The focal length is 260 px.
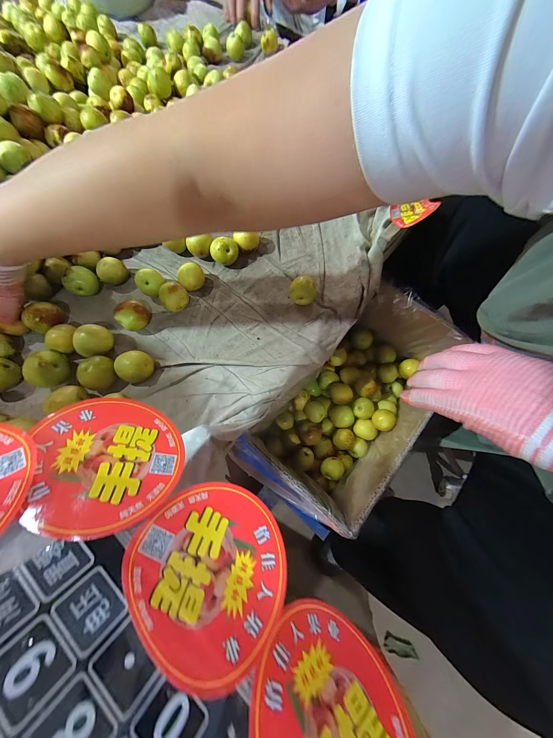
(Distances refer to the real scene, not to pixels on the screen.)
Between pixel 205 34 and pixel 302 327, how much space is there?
0.73 m

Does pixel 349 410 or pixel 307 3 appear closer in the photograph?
pixel 349 410

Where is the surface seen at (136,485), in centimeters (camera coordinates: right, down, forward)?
(-7.3, 6.0, 13.3)

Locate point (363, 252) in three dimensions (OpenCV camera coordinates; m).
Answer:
(0.128, -0.172, 0.375)

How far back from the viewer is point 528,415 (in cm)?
17.5

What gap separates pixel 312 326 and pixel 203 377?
166 millimetres

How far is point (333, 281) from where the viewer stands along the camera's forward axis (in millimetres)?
391

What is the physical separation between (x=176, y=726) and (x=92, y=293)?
0.43m

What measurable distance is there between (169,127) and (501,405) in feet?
0.98

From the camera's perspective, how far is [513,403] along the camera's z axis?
0.598 ft

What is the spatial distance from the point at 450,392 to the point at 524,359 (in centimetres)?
5.8

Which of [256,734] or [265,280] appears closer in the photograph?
[256,734]

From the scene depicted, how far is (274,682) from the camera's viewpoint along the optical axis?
0.10 m

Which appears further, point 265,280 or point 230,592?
point 265,280

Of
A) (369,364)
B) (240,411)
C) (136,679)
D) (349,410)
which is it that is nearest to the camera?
(136,679)

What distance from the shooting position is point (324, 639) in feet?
0.42

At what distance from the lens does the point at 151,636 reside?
0.09m

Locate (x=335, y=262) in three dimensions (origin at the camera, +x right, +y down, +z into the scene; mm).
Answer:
(92, -168, 403)

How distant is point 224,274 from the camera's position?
391 mm

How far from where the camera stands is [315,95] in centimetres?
14.3

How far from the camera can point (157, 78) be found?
0.46m

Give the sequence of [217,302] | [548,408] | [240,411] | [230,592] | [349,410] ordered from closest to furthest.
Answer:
[230,592], [548,408], [240,411], [217,302], [349,410]

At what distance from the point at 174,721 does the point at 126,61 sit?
36.87 inches
